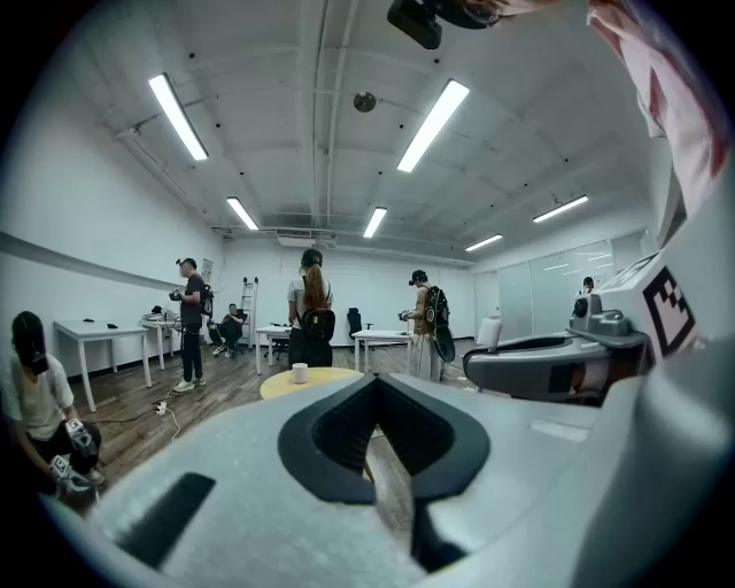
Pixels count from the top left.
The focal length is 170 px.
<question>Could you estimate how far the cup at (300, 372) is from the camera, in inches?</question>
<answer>32.8 in.</answer>
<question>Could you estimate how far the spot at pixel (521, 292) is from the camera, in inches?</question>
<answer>155.6 in.</answer>
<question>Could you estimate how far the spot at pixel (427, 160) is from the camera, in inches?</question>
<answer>97.0 in.</answer>
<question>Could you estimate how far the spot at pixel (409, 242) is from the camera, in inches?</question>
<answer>201.4 in.</answer>
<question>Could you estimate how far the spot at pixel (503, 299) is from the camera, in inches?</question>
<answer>177.3 in.</answer>
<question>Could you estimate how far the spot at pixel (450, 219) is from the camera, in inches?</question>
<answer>175.4 in.</answer>
